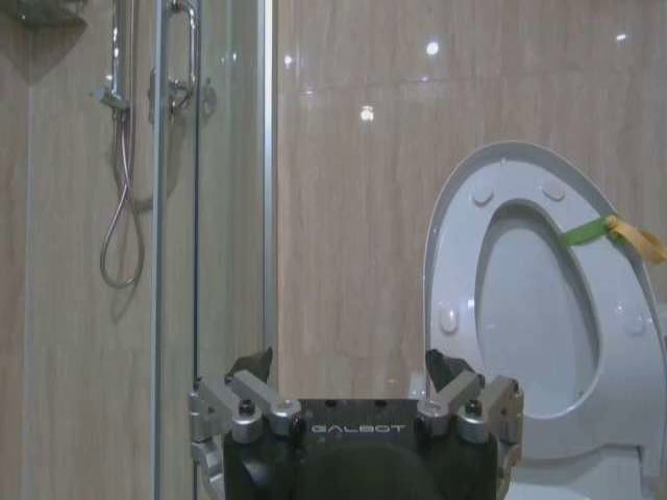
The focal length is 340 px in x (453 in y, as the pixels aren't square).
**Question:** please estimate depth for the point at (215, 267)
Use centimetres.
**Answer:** The point at (215, 267) sits about 73.6 cm away.

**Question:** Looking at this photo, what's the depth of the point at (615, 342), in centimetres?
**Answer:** 55.6 cm or so.

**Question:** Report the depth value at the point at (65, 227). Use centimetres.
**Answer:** Roughly 113.2 cm.

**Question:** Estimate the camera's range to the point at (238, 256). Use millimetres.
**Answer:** Looks like 857 mm.

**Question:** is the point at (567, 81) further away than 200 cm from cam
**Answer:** No.

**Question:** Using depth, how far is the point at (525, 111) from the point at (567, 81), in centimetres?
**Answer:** Best guess: 12.2 cm.

